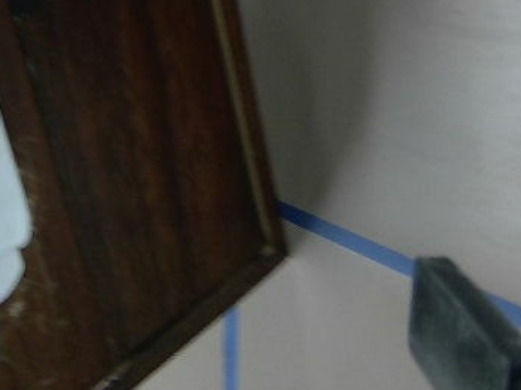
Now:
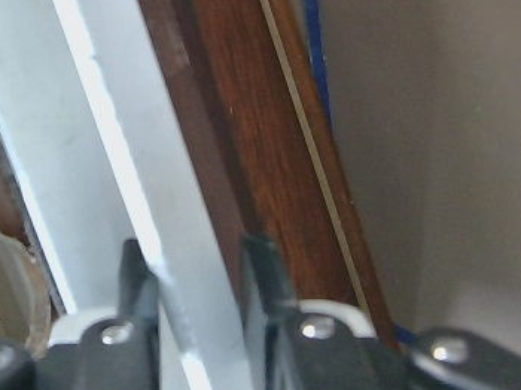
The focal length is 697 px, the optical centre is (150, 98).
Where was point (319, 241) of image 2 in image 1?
[217, 106]
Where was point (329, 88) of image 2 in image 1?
out of view
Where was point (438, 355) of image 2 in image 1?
on the gripper
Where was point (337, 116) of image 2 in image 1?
out of view
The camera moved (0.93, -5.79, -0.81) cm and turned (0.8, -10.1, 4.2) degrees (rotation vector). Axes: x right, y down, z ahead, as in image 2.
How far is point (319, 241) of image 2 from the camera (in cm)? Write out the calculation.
Match in image 1: (217, 106)
Lens distortion: small
With the camera's turn undone = (217, 106) rotated by (-0.8, 10.1, -4.2) degrees = (345, 106)
Disparity in y = 106 - 241 = -135 px
Pixels from centre = 106 - 98 = 8 px
Depth = (focal length * move down - pixels from centre * move ahead) / disparity = (697 * (-5.79) - 8 * (-0.81)) / (-135) = (-4035.63 - (-6.48)) / (-135) = -4029.15 / (-135) = 29.8 cm
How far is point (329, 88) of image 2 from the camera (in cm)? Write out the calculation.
Match in image 1: out of view, so can't triangulate
Depth ≈ 29.6 cm
